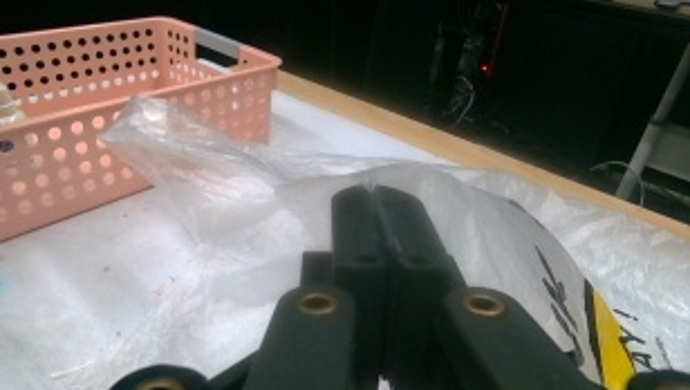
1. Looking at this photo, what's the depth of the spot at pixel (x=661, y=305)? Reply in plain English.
The z-distance from the camera to the spot at pixel (x=661, y=305) is 31.1 centimeters.
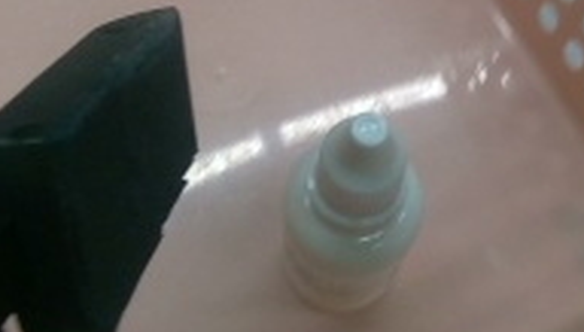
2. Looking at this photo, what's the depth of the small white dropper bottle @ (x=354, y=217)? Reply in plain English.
The z-distance from the camera to the small white dropper bottle @ (x=354, y=217) is 13.1 centimeters.
